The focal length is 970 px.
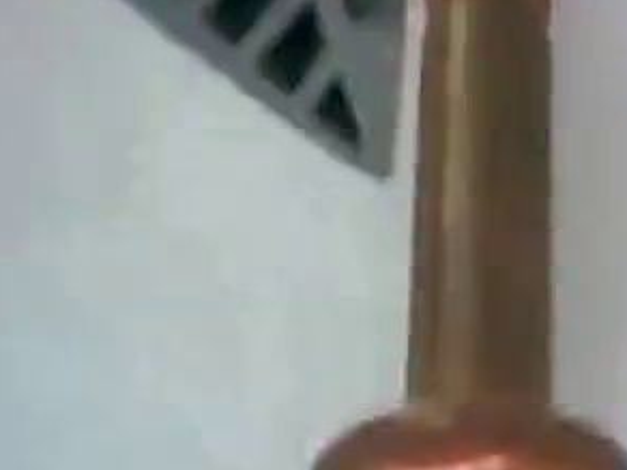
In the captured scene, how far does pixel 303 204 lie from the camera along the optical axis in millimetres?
152

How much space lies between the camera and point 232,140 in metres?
0.15

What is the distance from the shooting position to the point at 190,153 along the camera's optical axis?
0.15 meters

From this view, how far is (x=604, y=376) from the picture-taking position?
0.16m

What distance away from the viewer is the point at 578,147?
14.7cm

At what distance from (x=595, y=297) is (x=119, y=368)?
8.0 cm

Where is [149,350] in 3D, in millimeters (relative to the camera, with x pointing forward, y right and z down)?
(163, -27, 19)

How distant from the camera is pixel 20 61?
0.15 metres

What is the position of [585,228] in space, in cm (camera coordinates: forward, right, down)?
(15.1, 4.2, -0.1)

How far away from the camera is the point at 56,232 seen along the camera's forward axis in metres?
0.16

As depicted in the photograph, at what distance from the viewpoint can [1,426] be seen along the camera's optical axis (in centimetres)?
16.9

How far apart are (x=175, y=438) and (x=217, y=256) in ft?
0.12

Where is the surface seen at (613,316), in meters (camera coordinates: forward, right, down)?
(0.156, 0.048, 0.013)

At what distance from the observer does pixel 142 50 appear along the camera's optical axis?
146mm
